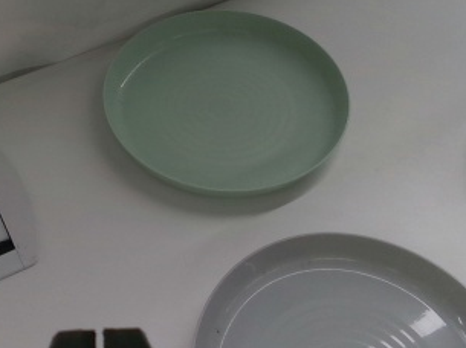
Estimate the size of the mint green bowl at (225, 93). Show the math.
Actual span ≈ 18.5 cm
Opposite edges: (104, 103), (347, 103)
Span in the image = 347 − 104 = 243 px
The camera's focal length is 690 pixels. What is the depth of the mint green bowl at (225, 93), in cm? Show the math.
Depth = focal length × actual span ÷ span in the image = 690 × 18.5 ÷ 243 = 52.5 cm
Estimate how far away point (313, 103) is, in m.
0.533
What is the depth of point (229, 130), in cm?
52.9
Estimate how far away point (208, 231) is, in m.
0.477
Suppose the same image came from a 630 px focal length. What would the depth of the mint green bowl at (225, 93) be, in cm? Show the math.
Depth = focal length × actual span ÷ span in the image = 630 × 18.5 ÷ 243 = 48.0 cm
